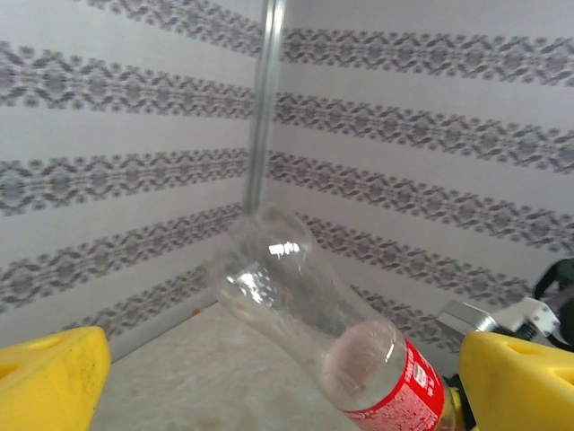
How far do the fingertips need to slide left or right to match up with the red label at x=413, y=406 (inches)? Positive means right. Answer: 2.9
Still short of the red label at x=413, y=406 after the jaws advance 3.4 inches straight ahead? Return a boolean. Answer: false
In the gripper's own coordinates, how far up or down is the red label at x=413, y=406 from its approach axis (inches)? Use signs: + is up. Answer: -4.4
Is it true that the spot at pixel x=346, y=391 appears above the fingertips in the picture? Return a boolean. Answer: false
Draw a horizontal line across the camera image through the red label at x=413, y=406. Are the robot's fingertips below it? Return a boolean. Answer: false
